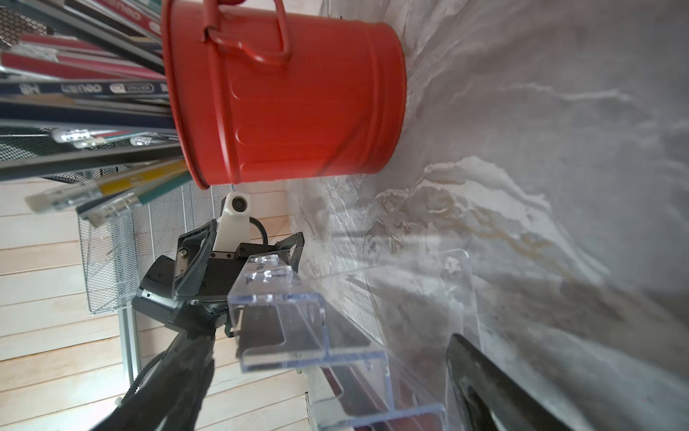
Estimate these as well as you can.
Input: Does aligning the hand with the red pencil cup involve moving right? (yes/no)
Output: no
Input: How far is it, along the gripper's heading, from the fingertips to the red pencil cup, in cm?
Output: 6.4 centimetres
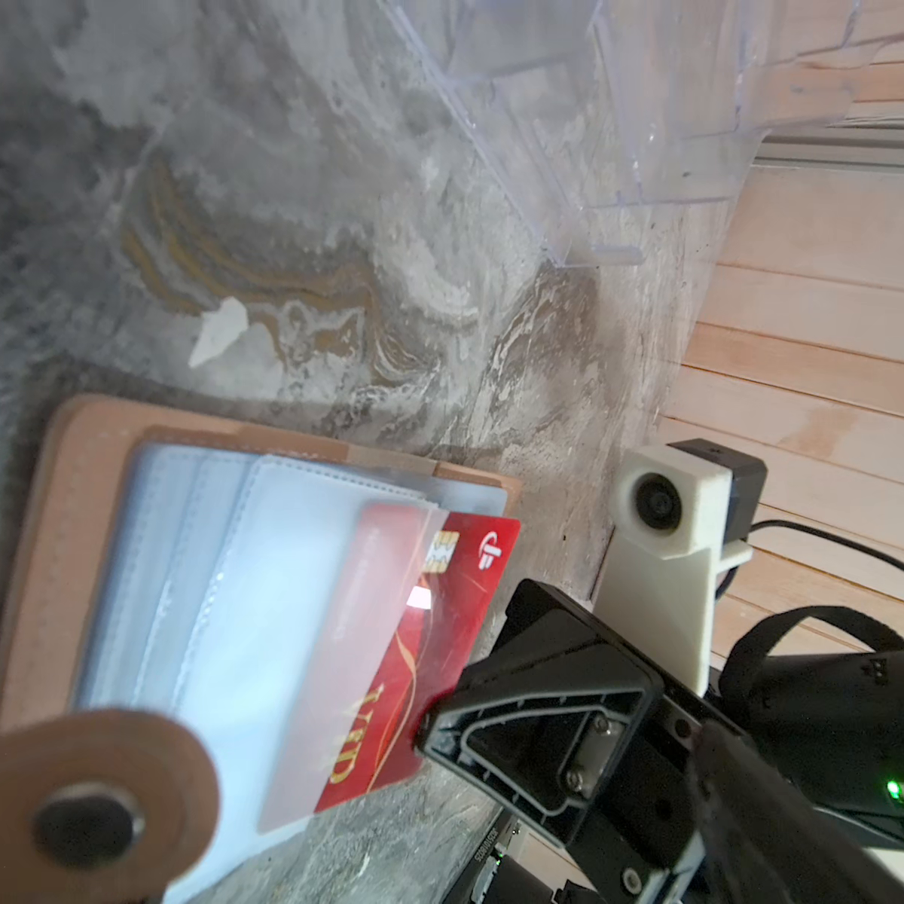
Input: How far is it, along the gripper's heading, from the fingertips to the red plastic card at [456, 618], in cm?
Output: 5.8 centimetres
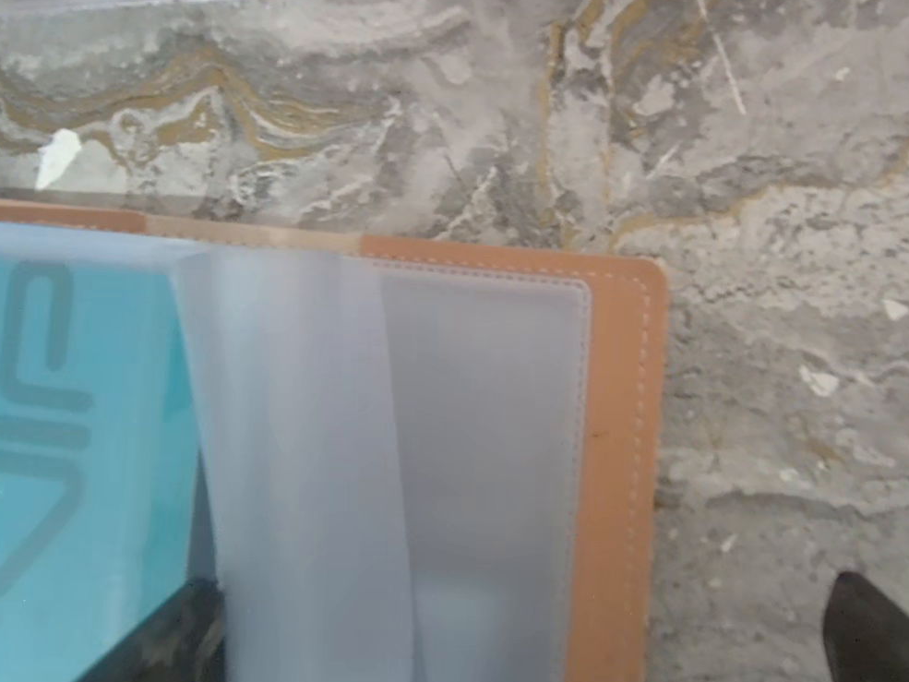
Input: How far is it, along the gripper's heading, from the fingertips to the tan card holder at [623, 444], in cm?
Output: 1.8 centimetres
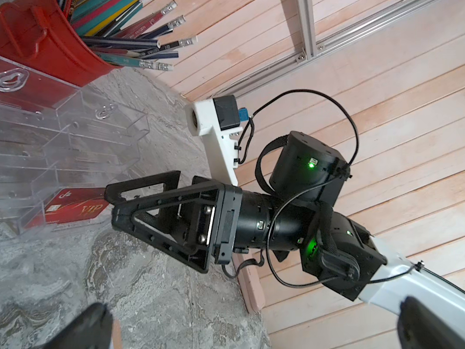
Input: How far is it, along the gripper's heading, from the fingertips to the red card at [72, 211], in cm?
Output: 18.4 centimetres
